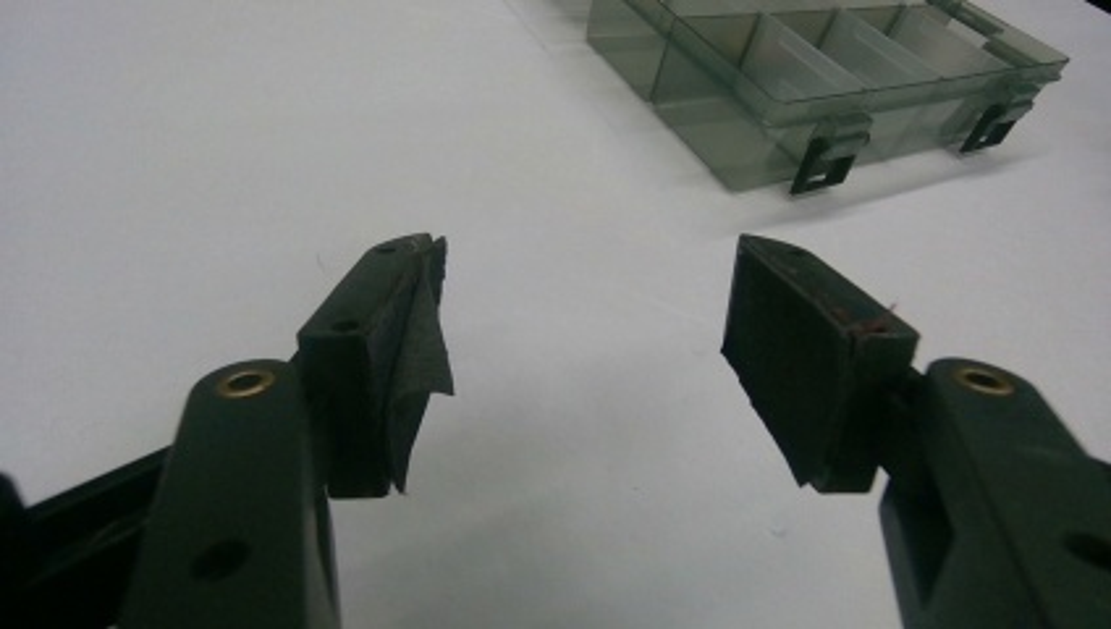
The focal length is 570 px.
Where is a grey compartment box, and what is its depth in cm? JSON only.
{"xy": [719, 56], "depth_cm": 20.8}
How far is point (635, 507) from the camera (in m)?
0.140
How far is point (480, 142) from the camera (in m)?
0.221
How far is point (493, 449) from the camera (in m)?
0.143
